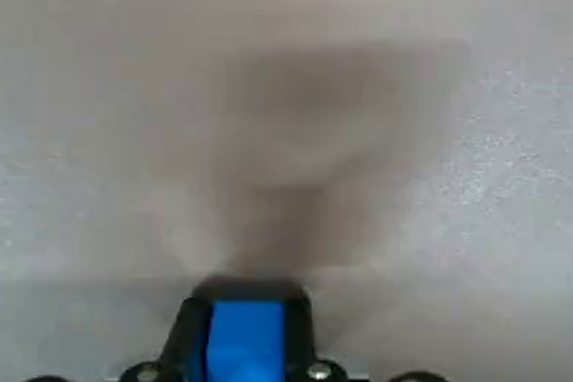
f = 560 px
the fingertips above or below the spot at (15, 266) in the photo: Below.
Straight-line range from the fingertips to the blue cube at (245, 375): 34 mm.
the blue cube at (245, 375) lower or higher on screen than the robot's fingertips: Lower.
